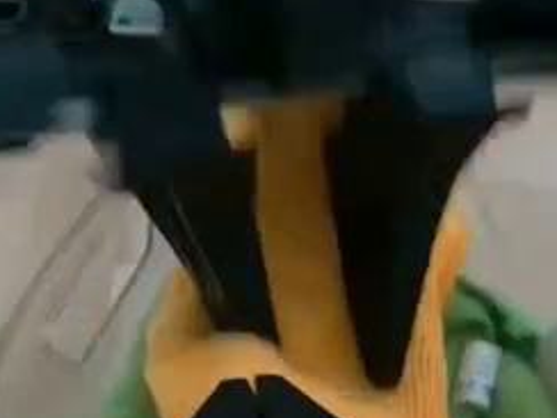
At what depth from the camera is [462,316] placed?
24.7 cm

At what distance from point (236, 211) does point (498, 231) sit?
23.9 centimetres

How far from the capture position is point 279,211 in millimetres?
199

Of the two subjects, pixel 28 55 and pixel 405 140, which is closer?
pixel 28 55

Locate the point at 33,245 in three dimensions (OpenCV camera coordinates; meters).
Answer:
(-0.117, 0.017, 0.340)

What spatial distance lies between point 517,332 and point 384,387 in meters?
0.067

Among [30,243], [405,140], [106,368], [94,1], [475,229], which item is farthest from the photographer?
[94,1]

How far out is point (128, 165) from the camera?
0.155 meters

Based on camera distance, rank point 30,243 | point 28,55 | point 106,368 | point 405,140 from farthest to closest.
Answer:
1. point 30,243
2. point 106,368
3. point 405,140
4. point 28,55

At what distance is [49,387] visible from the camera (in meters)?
0.272

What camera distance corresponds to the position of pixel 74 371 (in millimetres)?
280

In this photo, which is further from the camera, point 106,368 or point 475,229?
point 475,229

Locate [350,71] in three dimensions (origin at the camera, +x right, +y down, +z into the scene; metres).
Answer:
(0.015, -0.030, 0.172)

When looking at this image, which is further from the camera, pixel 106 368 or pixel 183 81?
pixel 106 368

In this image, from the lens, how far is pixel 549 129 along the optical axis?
1.531ft

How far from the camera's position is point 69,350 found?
28.9 centimetres

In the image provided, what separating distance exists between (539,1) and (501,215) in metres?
0.218

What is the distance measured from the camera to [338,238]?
0.665 ft

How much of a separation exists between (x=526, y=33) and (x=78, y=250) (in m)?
0.225

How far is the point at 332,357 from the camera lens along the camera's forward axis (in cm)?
19.5

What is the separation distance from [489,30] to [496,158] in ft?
0.844

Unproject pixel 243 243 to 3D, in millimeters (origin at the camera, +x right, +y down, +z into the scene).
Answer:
(-9, 8, 176)

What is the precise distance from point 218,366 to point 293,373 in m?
0.020
